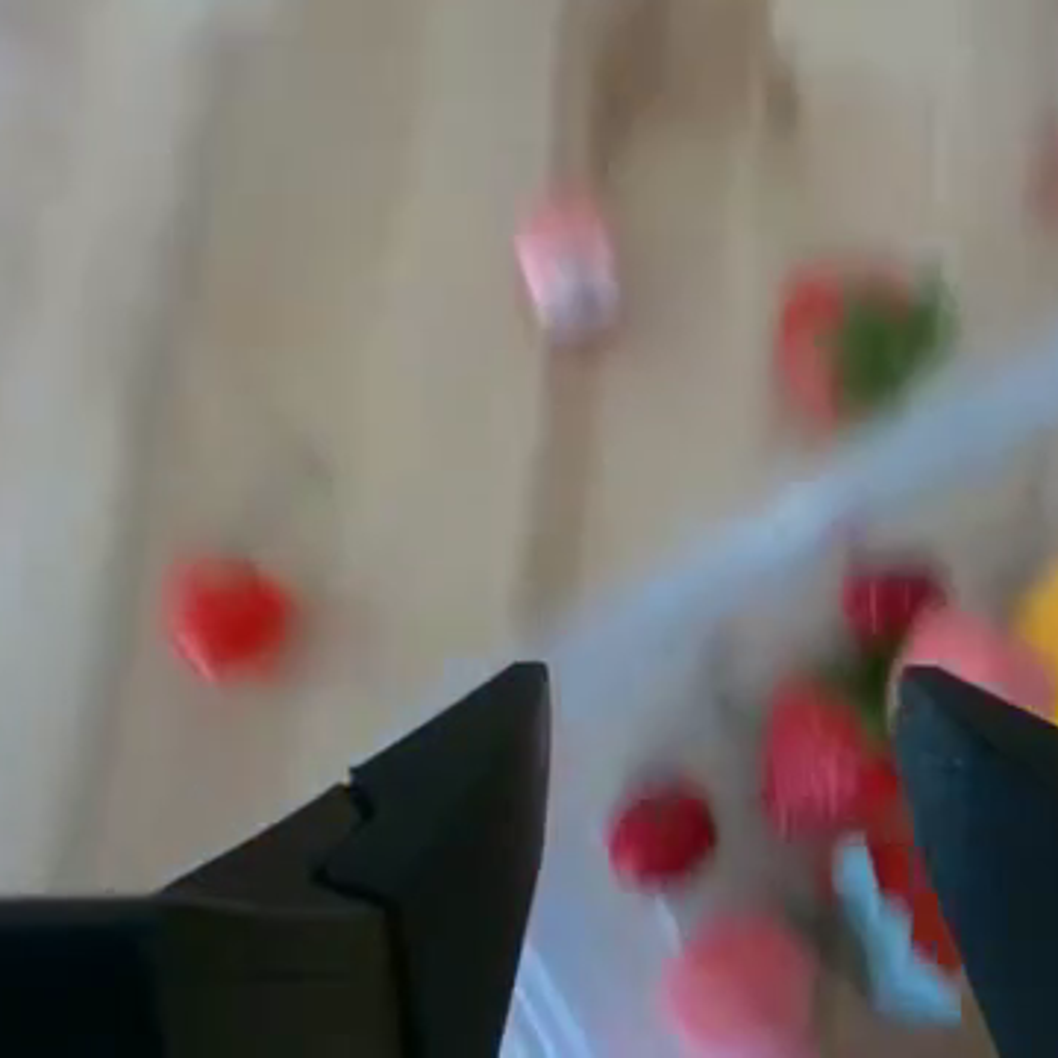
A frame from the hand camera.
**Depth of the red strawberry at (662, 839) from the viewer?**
approx. 21.2 centimetres

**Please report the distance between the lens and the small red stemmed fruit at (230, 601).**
approx. 22.0 centimetres

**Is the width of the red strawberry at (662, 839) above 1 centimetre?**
yes

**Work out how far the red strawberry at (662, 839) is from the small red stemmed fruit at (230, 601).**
approx. 11.3 centimetres

